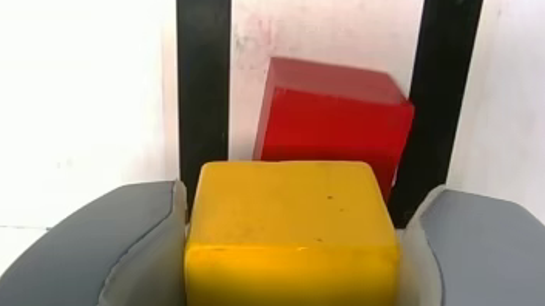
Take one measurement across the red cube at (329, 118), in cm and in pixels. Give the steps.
Real span ≈ 4.2 cm
Opposite edges: (264, 99), (404, 141)
Span in pixels = √((404 − 264)² + (141 − 99)²) = 146 px
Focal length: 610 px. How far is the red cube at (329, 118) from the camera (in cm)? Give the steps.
Distance = focal length × real span ÷ span in pixels = 610 × 4.2 ÷ 146 = 17.5 cm
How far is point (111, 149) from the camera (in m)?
0.225
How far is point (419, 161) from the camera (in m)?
0.216
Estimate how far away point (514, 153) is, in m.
0.212
